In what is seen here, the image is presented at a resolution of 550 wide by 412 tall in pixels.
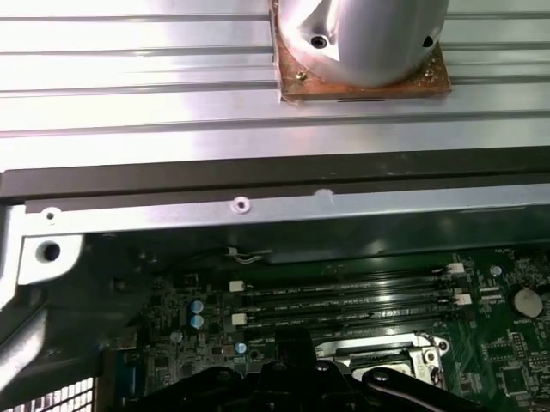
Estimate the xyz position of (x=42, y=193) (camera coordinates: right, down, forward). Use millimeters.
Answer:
(-61, -4, 90)

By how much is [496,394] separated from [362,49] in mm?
265

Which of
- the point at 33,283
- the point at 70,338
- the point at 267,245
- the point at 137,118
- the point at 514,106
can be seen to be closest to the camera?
the point at 33,283

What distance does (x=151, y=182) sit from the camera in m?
0.092

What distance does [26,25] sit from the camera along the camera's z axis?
30.9cm

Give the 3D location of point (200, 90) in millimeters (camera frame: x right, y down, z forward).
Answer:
(-64, -105, 299)

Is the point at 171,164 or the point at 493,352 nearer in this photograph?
the point at 171,164

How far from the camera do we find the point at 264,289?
0.229 metres

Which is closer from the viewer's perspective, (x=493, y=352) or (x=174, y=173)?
(x=174, y=173)

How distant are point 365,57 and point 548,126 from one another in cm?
18.8

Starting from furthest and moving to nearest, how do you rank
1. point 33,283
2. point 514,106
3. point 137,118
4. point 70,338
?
1. point 514,106
2. point 137,118
3. point 70,338
4. point 33,283

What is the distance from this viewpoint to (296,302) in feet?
0.751

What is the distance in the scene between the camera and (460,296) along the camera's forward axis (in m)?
0.221

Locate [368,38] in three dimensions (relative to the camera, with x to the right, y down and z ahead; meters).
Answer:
(0.074, -0.133, 0.262)

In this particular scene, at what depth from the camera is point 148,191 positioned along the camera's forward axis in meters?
0.092

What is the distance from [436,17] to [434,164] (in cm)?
23.9

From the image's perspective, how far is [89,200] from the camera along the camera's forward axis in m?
0.091

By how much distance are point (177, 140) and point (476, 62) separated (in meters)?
0.294

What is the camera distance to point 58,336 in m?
0.110

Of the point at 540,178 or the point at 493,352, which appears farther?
the point at 493,352

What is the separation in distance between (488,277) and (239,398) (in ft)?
0.722

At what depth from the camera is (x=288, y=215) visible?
3.65 inches
